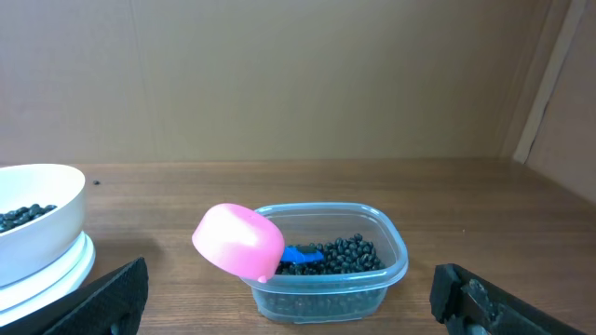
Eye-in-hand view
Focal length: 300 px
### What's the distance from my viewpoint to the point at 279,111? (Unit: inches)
Its depth is about 24 inches.

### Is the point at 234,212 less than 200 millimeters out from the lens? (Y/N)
N

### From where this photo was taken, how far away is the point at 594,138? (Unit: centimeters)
51 centimeters or so.

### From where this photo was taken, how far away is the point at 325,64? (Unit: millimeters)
The depth is 566 millimeters.

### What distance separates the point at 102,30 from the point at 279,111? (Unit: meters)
Just about 0.34 meters.

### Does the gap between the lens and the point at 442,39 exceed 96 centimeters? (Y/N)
N

